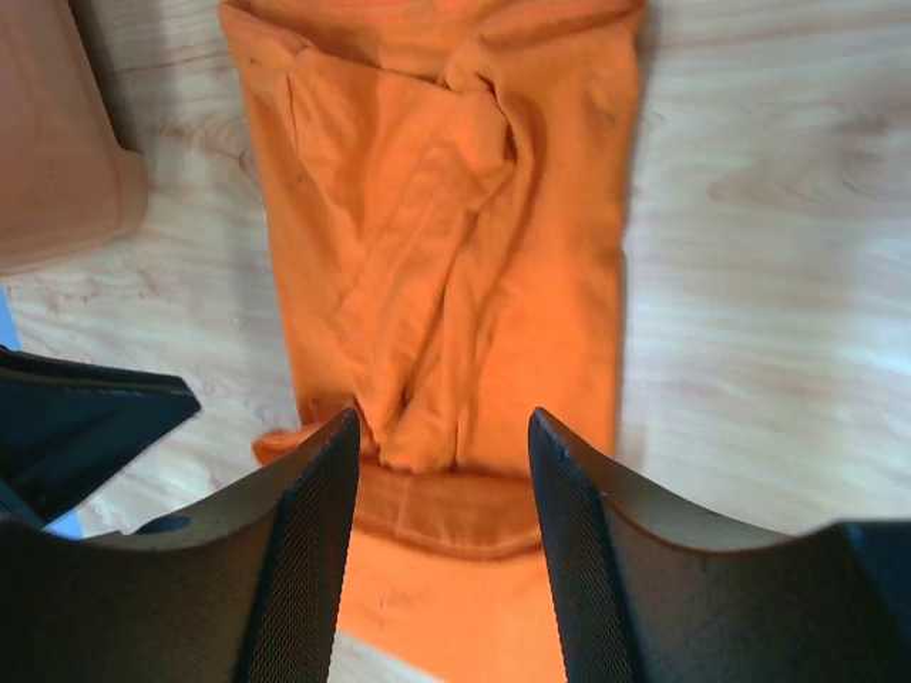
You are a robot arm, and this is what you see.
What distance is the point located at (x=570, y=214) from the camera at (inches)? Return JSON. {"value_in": 8.7}
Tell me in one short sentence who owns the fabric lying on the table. The photo can't show who owns the fabric.
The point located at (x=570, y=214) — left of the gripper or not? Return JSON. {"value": false}
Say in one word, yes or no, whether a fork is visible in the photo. No
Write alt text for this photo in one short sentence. Black gripper fingers reach over a crumpled orange cloth on a pale wood-grain surface.
